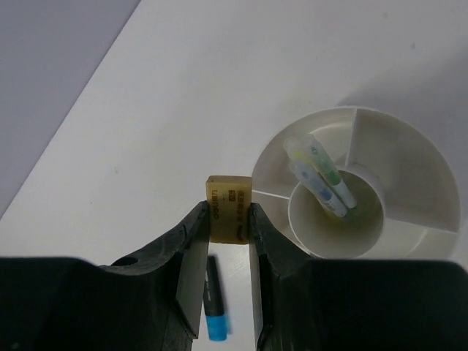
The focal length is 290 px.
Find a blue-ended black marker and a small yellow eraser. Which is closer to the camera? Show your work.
Blue-ended black marker: at (213, 305), depth ~ 35.6 cm
Small yellow eraser: at (228, 191), depth ~ 13.6 cm
Compare the depths: 13.6 < 35.6
Closer: small yellow eraser
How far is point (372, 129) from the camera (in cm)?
21.3
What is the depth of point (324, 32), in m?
0.29
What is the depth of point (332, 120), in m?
0.22
